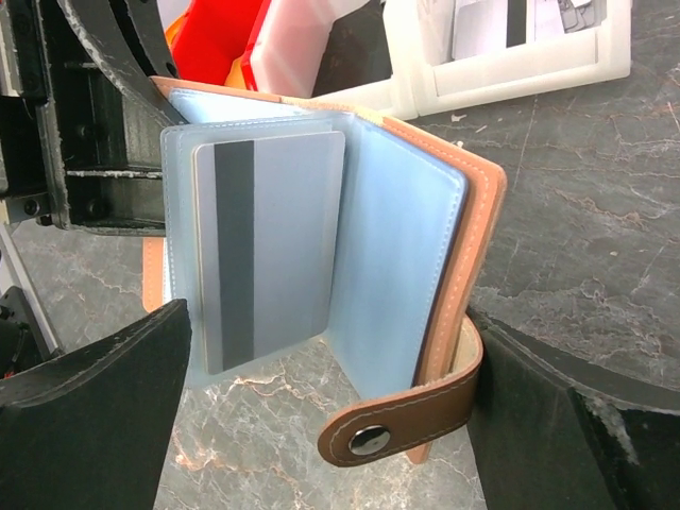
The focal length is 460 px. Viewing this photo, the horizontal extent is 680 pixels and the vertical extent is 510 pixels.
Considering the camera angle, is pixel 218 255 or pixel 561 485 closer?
pixel 561 485

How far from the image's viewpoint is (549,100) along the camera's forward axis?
0.299m

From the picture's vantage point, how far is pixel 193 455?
303 millimetres

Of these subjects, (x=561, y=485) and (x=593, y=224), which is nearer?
(x=561, y=485)

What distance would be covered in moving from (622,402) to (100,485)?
94mm

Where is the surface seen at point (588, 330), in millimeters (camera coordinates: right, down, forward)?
(122, 37, 229)

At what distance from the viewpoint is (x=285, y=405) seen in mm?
288

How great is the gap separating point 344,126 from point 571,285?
0.537 ft

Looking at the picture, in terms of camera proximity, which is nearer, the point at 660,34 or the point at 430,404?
the point at 430,404

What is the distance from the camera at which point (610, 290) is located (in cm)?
23.3

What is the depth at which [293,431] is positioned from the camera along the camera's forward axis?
27.7cm

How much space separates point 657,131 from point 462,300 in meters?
0.217

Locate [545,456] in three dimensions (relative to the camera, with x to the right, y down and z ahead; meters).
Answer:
(0.038, 0.037, 0.086)

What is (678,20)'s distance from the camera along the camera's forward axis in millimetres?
282

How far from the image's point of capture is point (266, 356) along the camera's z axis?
162 mm

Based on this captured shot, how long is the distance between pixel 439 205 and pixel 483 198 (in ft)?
0.039

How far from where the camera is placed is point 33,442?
0.067 m
